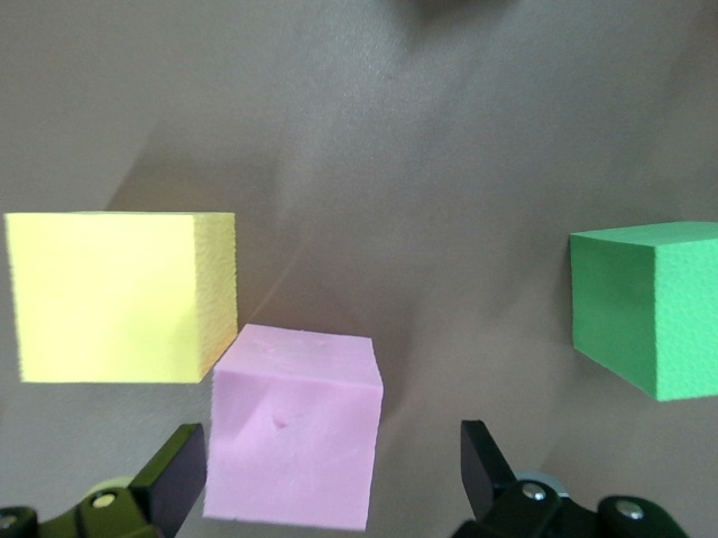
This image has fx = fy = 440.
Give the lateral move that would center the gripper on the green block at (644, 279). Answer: 11.7 centimeters to the right
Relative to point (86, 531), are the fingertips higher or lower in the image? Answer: Higher
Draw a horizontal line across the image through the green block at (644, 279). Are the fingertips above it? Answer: No
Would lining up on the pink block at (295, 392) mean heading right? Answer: No
